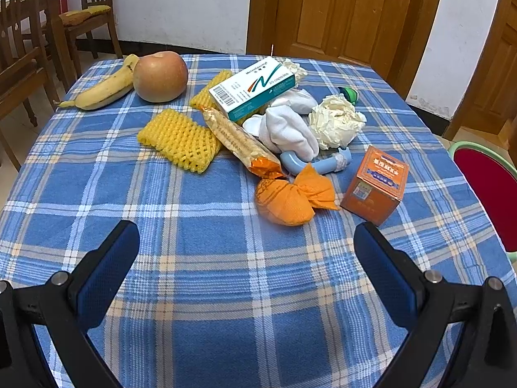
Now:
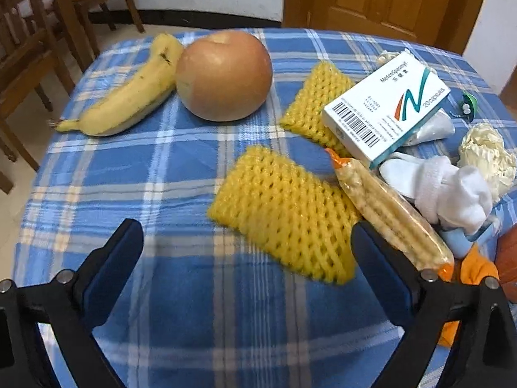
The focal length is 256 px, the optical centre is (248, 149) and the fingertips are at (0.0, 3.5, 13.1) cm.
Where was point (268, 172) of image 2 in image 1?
[170, 119]
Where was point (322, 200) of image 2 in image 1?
[198, 133]
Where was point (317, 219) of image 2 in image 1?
[191, 141]
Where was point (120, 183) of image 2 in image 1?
[95, 130]
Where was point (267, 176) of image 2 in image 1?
[169, 121]
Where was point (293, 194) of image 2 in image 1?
[180, 129]
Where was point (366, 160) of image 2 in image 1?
[225, 112]
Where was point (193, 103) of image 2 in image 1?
[140, 90]
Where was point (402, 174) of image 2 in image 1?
[254, 124]
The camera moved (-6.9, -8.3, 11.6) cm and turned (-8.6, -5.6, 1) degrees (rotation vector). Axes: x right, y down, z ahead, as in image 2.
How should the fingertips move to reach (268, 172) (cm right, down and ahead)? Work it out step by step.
In image 1: (170, 119)
Lens distortion: small
With the camera's turn undone = (170, 119) rotated by (8.6, 5.6, -1) degrees = (194, 81)
Disparity in y = 81 - 172 = -91 px
Pixels from centre = 81 - 149 = -68 px
Depth = (focal length * move down - pixels from centre * move ahead) / disparity = (256 * (-8.3) - (-68) * 11.6) / (-91) = (-2124.8 - (-788.8)) / (-91) = -1336 / (-91) = 14.7 cm
Right of the camera = (x - centre x) * depth / focal length = (268 - 248) * 14.7 / 256 = 1.1 cm
Down from the camera = (y - centre y) * depth / focal length = (172 - 149) * 14.7 / 256 = 1.3 cm
Offset = (right, down, depth) - fingertips = (1.1, 1.3, 14.7) - (0.0, 3.5, 13.1) = (1.1, -2.2, 1.6) cm
Between the fingers? no
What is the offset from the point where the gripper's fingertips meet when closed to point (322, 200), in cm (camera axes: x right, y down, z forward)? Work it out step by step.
In image 1: (198, 133)
Lens distortion: small
With the camera's turn undone = (198, 133) rotated by (8.6, 5.6, -1) degrees = (222, 95)
Disparity in y = 95 - 200 = -105 px
Pixels from centre = 95 - 149 = -54 px
Depth = (focal length * move down - pixels from centre * move ahead) / disparity = (256 * (-8.3) - (-54) * 11.6) / (-105) = (-2124.8 - (-626.4)) / (-105) = -1498.4 / (-105) = 14.3 cm
Right of the camera ≈ 4.3 cm
Down from the camera ≈ 2.9 cm
Offset = (right, down, depth) - fingertips = (4.3, 2.9, 14.3) - (0.0, 3.5, 13.1) = (4.3, -0.6, 1.2) cm
Between the fingers? maybe
